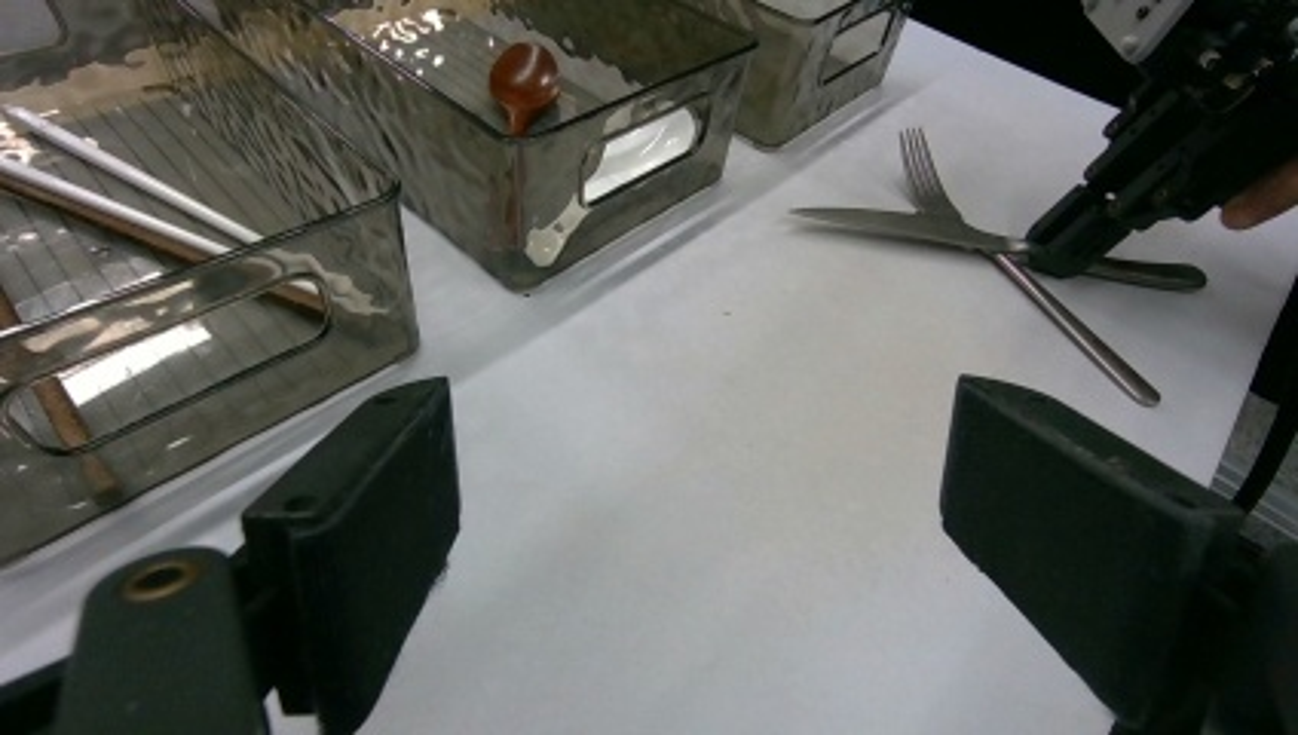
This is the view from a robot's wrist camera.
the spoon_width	0.037 m.
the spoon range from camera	0.370 m.
